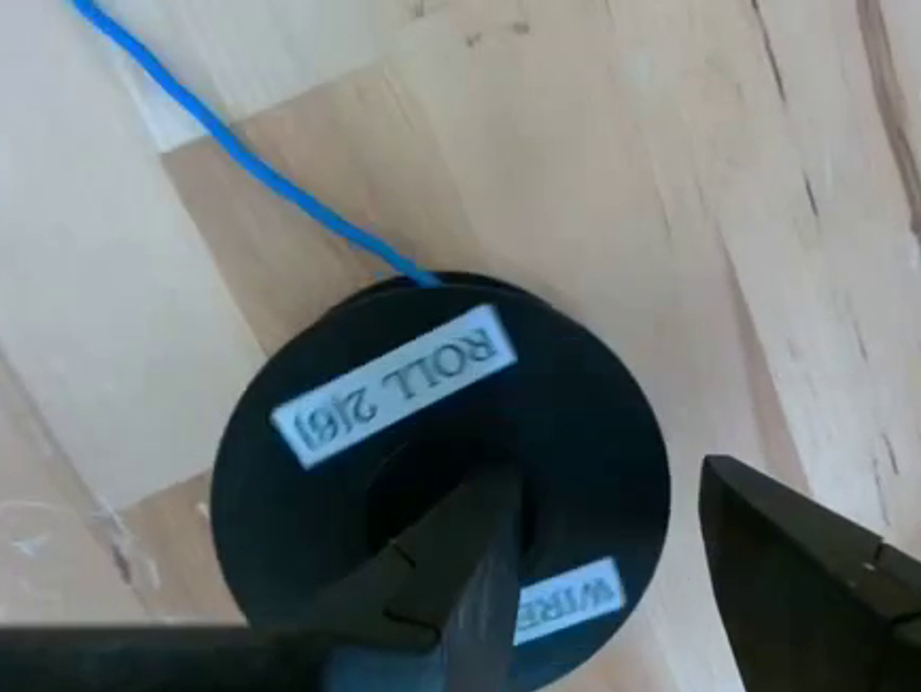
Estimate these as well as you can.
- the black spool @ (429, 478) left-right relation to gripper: left
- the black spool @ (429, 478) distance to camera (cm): 9.7
